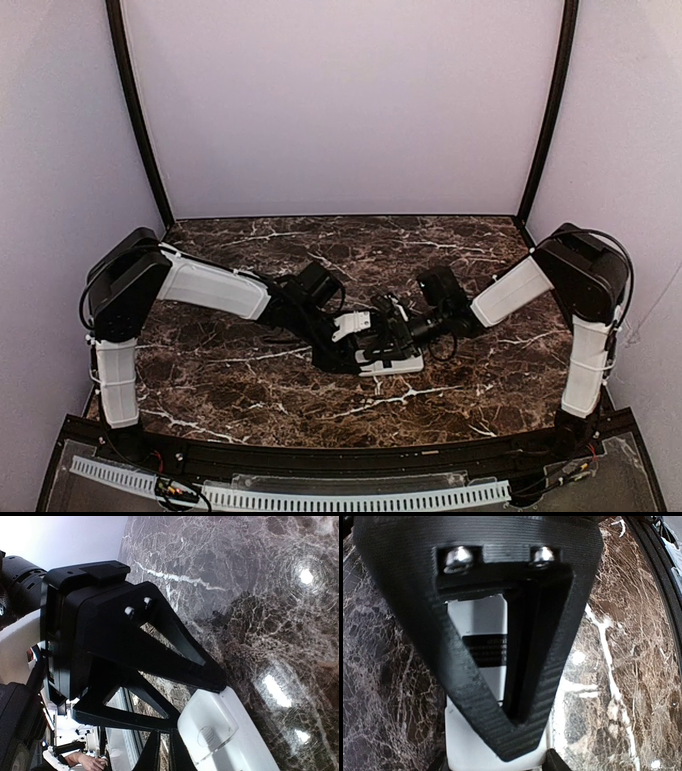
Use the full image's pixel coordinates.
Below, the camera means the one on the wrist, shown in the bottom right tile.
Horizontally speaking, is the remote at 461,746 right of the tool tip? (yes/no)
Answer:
No.
